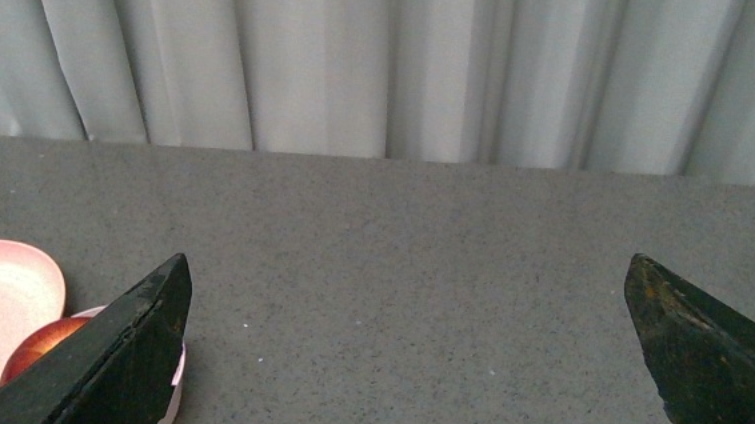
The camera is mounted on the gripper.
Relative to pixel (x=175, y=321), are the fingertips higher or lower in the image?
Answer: higher
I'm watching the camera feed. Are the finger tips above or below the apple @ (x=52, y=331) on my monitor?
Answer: above
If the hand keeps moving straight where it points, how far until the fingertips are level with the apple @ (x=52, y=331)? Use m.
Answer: 0.17
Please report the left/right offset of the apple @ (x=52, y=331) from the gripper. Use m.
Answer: left by 0.21
